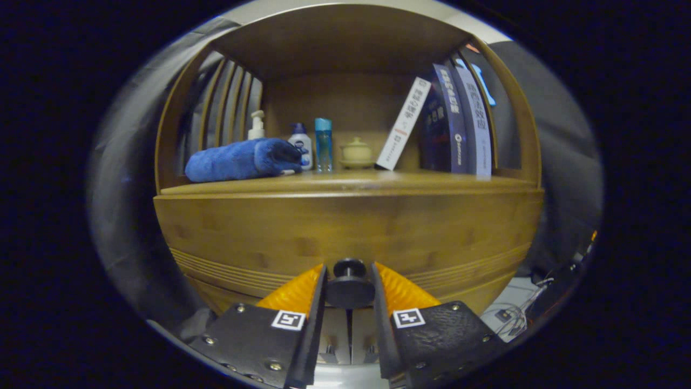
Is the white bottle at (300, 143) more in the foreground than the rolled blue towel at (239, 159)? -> no
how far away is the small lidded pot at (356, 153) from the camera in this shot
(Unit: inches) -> Around 14.3 inches.
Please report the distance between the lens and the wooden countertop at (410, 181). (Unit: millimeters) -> Roughly 140 millimeters.
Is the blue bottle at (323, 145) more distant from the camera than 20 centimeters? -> yes
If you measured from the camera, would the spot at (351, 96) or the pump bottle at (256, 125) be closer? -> Going with the pump bottle at (256, 125).
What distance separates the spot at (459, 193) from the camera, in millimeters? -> It's 134 millimeters away.
